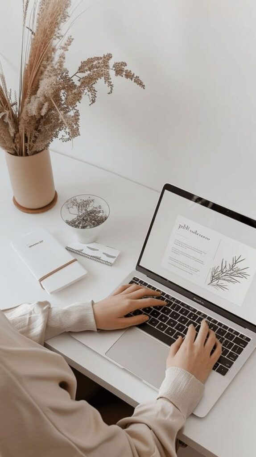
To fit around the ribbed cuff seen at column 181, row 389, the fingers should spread 0.09 meters.
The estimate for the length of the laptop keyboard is 0.26 meters.
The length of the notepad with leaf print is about 0.11 meters.
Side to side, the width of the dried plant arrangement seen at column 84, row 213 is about 0.10 meters.
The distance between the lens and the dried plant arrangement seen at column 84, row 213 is 1.68 meters.
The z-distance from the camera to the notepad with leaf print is 1.64 meters.
